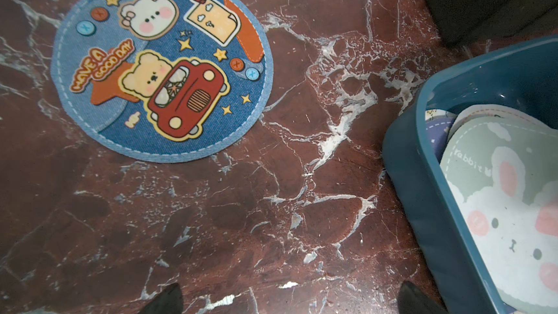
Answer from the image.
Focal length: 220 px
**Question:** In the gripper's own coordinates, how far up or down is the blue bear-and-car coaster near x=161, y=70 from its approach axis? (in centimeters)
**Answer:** Up: 7.2 cm

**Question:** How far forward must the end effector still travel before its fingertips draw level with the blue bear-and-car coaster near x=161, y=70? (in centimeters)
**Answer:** 14.8 cm

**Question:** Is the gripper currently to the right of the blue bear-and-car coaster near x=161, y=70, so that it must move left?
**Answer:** Yep

